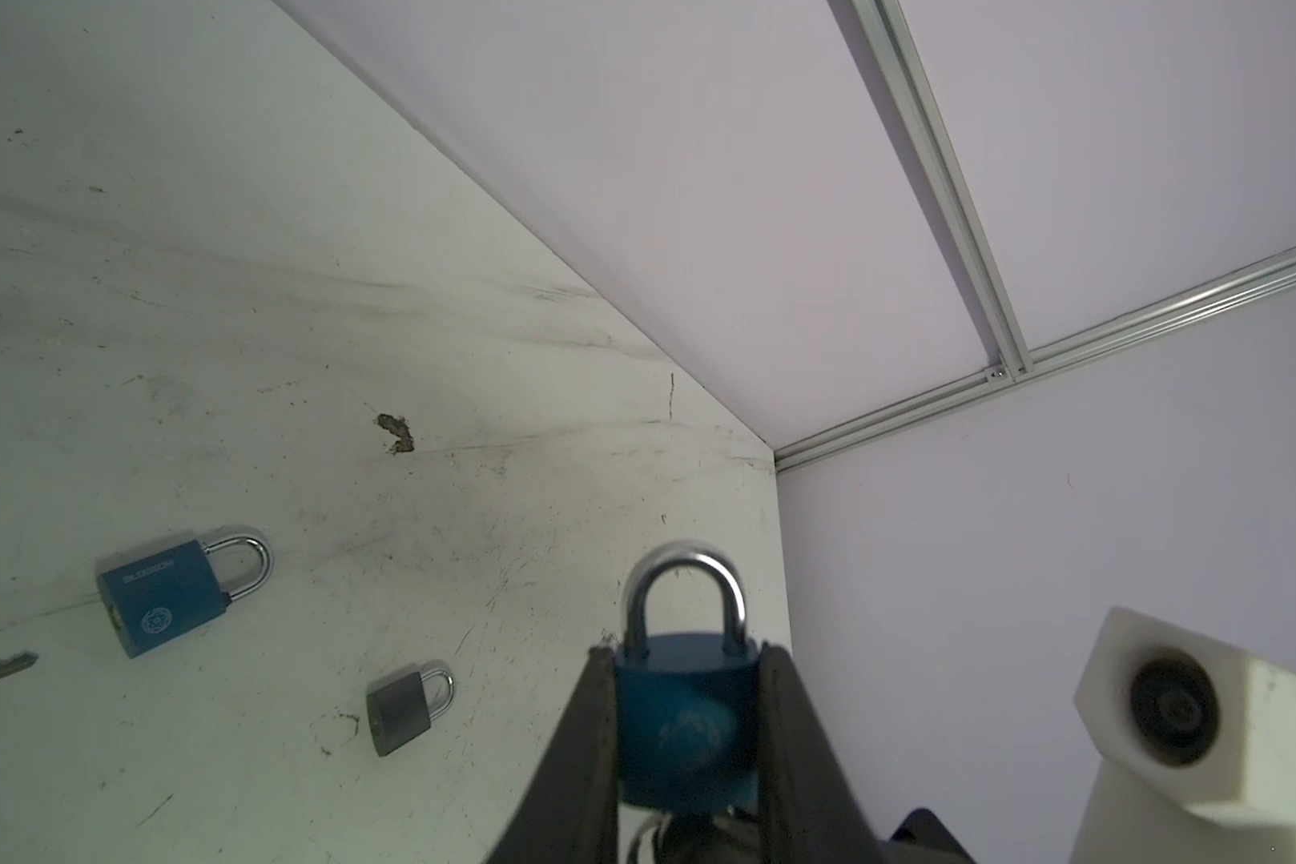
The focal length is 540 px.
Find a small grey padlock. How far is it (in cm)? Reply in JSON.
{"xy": [398, 712], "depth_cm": 31.4}
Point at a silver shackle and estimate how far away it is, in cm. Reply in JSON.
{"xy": [698, 552], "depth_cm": 9.6}
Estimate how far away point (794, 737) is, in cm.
7.2
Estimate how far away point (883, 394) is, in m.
0.84
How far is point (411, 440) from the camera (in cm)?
39.3
